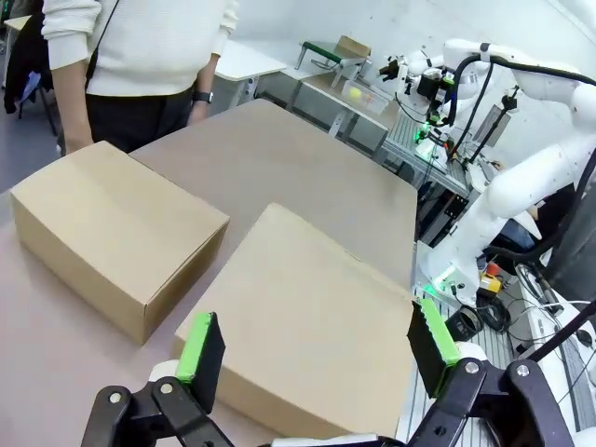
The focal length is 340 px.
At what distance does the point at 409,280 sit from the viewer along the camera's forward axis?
0.63 meters

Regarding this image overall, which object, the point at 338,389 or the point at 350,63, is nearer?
the point at 338,389

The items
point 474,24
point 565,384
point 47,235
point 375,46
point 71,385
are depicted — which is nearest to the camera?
point 71,385

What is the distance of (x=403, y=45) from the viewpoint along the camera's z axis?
9.120ft

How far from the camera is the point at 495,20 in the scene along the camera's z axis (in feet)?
7.55

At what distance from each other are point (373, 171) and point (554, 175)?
548mm

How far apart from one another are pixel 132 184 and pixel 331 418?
395 millimetres

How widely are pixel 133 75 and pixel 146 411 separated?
713mm

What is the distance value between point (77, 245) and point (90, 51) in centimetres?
44.1

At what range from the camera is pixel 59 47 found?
434 mm

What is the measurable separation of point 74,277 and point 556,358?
0.99 m

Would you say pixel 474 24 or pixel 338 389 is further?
pixel 474 24

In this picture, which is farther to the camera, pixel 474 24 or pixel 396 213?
pixel 474 24

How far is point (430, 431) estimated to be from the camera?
0.07 metres

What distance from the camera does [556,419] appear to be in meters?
0.06

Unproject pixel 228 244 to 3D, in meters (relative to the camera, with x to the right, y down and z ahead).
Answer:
(-0.115, 0.027, 0.553)

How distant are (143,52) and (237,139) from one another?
0.36 metres

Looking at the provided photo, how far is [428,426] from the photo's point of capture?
7.2 cm

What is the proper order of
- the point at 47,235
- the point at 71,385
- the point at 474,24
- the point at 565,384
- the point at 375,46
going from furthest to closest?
1. the point at 375,46
2. the point at 474,24
3. the point at 565,384
4. the point at 47,235
5. the point at 71,385

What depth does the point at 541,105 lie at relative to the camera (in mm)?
2467

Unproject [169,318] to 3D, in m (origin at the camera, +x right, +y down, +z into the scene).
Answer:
(-0.165, 0.116, 0.403)

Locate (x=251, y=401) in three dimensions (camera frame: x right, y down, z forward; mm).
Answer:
(-49, 186, 328)

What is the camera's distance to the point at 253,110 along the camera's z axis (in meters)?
1.10
